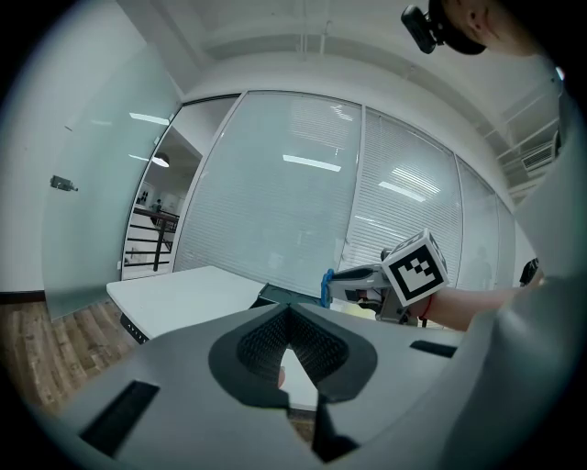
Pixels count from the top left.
Which one is more distant from the lens: the blue handles at pixel (327, 284) or pixel (253, 147)? Use a full sentence.
For the blue handles at pixel (327, 284) versus pixel (253, 147), the deeper object is pixel (253, 147).
Say the depth of pixel (249, 191). Use a full sentence.
The range from the camera to pixel (249, 191) is 88.6 cm.
Straight-line distance, the blue handles at pixel (327, 284) to pixel (249, 191)? Use a full sentence.
The distance separating the blue handles at pixel (327, 284) and pixel (249, 191) is roughly 83.0 cm.
How far is pixel (254, 119) to pixel (416, 254)? Use a full sentence.
The real-world distance between pixel (254, 119) and pixel (416, 254) is approximately 137.7 cm.
